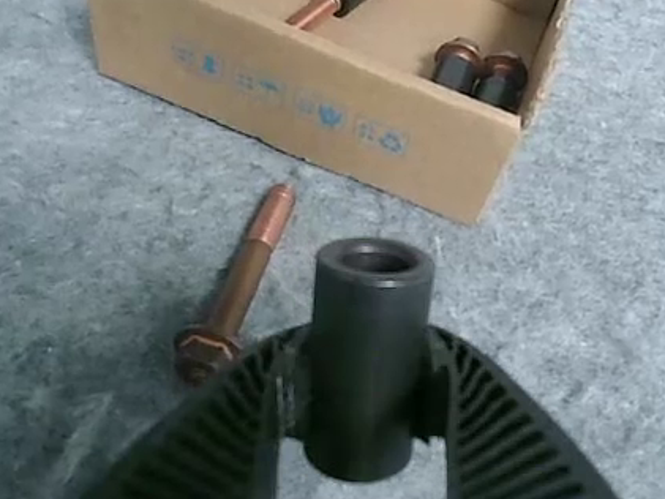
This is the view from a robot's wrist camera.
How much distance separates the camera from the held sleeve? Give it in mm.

114 mm.

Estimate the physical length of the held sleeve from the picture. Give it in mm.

41 mm.

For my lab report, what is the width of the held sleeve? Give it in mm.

20 mm.

